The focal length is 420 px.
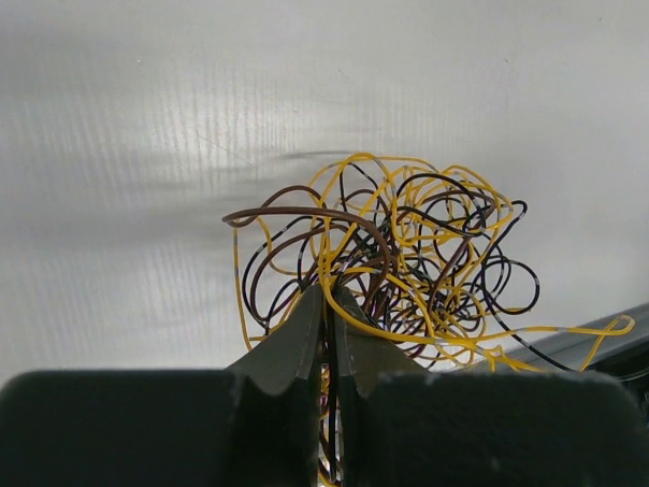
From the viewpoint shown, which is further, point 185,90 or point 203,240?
point 203,240

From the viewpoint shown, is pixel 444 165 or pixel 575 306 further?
pixel 575 306

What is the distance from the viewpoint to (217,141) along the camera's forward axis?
0.689ft

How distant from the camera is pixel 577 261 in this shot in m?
0.37

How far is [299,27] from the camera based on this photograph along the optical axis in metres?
0.21

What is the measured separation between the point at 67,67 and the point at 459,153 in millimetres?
224

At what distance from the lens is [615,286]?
0.41 metres

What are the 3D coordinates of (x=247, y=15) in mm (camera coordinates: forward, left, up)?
(202, 38, 110)

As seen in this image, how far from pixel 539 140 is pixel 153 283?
0.28 metres

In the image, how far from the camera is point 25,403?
3.2 centimetres

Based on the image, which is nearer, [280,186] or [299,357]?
[299,357]

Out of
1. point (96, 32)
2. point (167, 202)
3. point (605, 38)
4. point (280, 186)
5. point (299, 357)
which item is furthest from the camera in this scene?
point (605, 38)

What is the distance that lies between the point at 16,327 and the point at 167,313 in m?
0.07

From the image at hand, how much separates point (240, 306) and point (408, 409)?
0.21 meters

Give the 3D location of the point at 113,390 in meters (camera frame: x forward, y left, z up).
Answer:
(0.032, 0.017, -0.011)

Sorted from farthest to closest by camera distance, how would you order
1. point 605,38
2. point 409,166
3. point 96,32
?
1. point 605,38
2. point 409,166
3. point 96,32

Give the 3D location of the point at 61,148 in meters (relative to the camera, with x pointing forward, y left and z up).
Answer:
(0.182, 0.116, 0.041)

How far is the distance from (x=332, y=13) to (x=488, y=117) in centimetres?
12.9

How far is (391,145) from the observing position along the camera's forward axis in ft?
0.84

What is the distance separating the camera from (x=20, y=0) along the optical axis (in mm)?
165

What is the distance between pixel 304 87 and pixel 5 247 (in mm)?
159

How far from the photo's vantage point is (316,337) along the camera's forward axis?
0.10 metres

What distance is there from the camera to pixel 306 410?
0.07 meters
